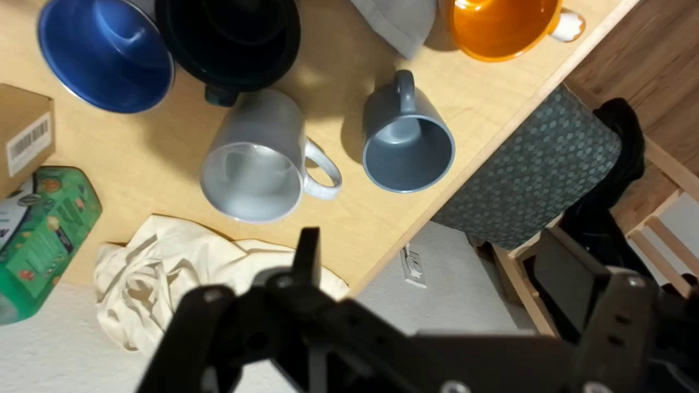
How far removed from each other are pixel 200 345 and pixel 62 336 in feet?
2.025

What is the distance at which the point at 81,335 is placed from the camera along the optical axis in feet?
1.871

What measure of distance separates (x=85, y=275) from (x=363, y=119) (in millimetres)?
479

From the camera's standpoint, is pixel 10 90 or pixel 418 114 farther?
pixel 10 90

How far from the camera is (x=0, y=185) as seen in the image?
36.0cm

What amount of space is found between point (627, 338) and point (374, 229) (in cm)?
48.1

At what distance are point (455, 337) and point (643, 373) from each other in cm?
3.6

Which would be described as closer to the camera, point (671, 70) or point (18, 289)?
point (18, 289)

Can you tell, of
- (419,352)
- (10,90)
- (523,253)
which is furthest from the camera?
(523,253)

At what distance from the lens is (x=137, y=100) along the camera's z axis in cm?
36.5

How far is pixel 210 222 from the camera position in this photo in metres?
0.538

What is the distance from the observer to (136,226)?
534mm

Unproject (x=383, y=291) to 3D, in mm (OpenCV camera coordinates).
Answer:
(80, 237, 1016)

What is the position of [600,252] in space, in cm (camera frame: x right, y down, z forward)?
(62.6, 13.6, 100.9)

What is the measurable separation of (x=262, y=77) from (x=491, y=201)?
81.3cm

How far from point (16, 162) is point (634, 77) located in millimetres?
1719

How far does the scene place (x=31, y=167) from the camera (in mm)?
407

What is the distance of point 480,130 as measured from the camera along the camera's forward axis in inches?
18.61

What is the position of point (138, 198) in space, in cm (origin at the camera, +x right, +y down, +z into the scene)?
(-26.8, 0.1, 50.5)

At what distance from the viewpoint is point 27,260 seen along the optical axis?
367 mm

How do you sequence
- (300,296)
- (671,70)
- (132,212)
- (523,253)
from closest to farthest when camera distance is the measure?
(300,296), (132,212), (523,253), (671,70)

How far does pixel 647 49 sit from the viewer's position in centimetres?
135.0

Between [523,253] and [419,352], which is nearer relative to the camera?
[419,352]
